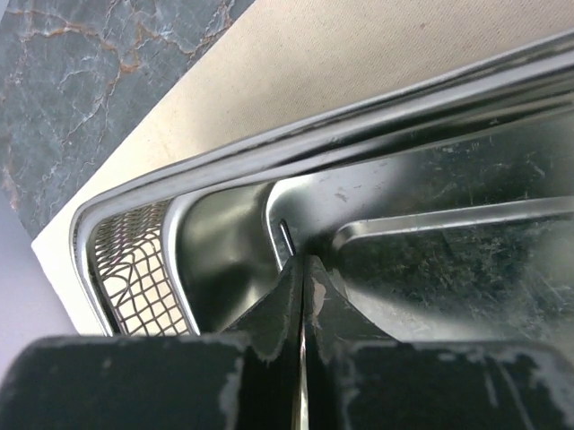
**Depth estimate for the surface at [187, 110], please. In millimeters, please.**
~171 millimeters.

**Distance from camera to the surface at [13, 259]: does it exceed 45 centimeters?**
Nope.

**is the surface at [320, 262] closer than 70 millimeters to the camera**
Nope.

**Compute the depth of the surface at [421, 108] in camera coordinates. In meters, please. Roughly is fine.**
~0.06 meters.

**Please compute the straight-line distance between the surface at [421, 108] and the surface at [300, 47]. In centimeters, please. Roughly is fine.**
~9 centimeters.

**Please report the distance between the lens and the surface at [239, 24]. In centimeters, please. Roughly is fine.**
~14 centimeters.

